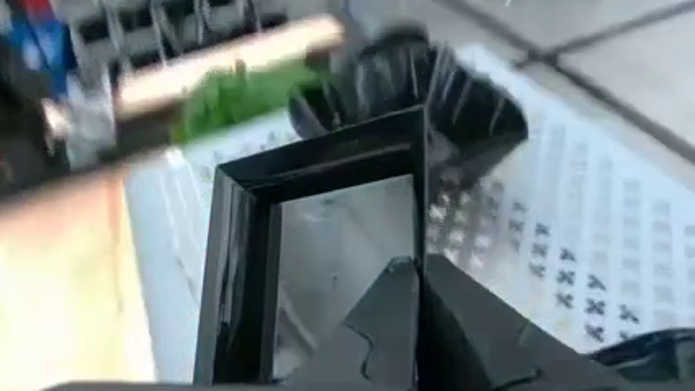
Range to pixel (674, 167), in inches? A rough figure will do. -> 62 in.
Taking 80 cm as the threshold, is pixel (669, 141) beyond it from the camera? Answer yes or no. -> Yes.
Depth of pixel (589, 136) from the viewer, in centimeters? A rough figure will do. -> 26 cm.
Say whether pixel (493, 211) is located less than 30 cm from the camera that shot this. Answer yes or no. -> Yes.
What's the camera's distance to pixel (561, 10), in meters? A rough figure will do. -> 2.36 m.
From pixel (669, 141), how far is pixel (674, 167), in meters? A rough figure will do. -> 0.13 m.
